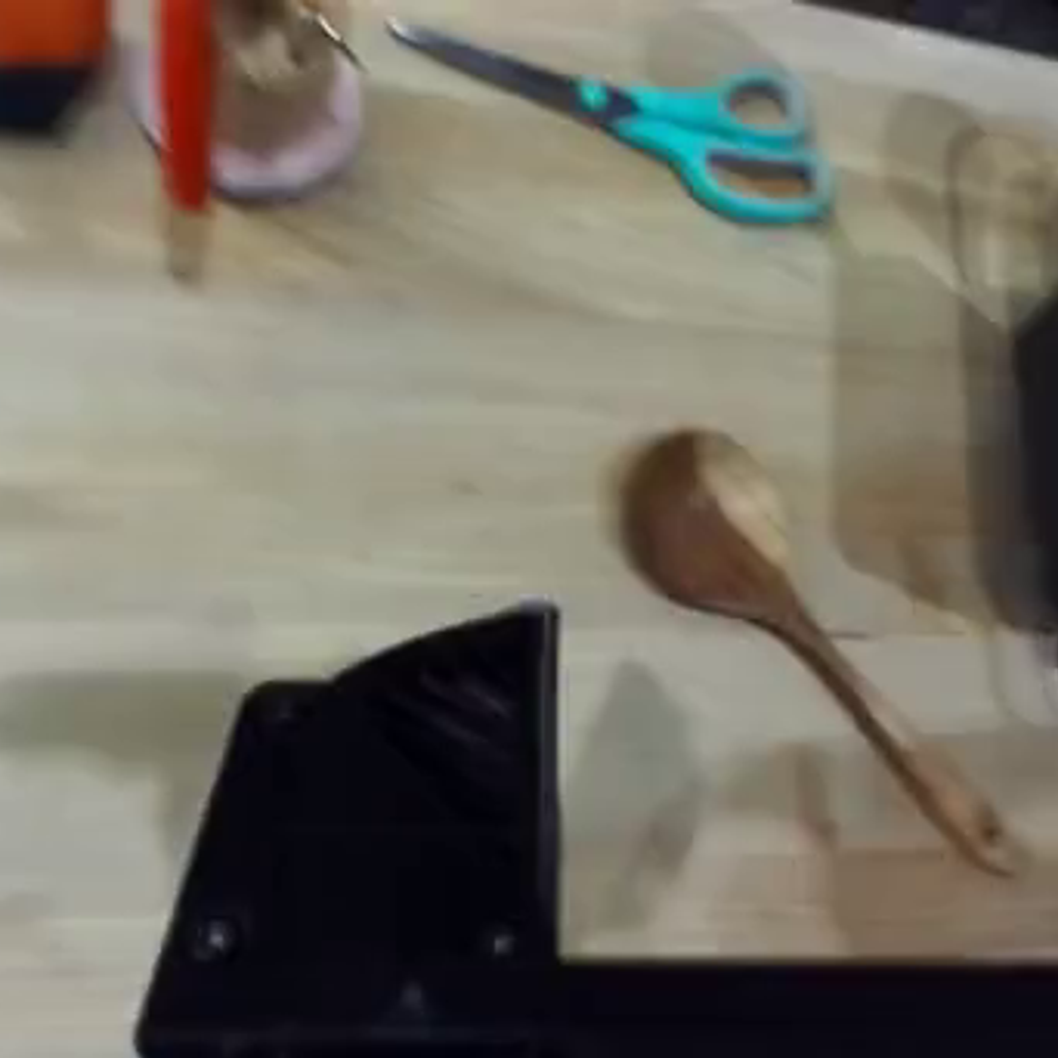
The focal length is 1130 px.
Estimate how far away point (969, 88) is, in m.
0.586
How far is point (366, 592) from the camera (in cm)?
42.1
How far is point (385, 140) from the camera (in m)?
0.468
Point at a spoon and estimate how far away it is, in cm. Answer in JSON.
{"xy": [703, 508], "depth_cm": 46.8}
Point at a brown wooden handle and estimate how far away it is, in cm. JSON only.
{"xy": [923, 768], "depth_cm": 47.8}
